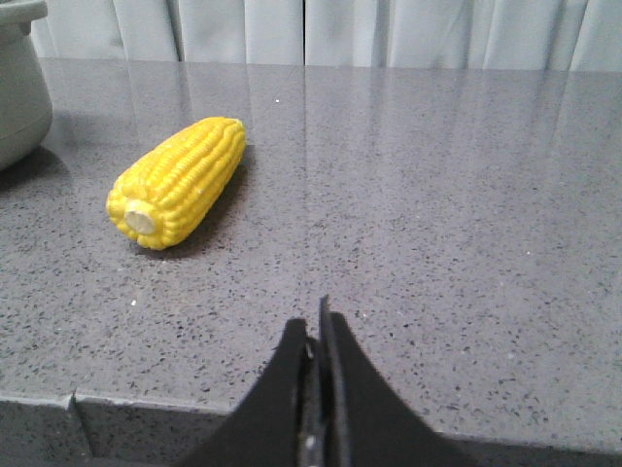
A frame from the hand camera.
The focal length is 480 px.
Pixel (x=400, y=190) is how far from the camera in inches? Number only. 13.9
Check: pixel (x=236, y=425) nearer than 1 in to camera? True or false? false
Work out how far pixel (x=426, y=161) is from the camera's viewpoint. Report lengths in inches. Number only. 15.8
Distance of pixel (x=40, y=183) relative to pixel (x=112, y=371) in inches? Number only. 8.6
